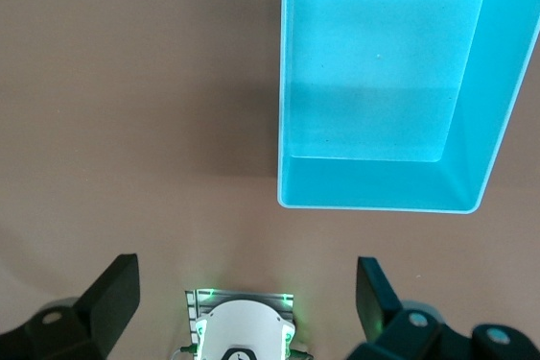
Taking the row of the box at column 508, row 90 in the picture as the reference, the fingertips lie below it.
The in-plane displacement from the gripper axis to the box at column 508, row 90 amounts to 10.0in right and 3.0in up.
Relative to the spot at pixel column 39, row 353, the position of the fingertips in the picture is higher.
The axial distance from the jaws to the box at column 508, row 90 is 8.8in.
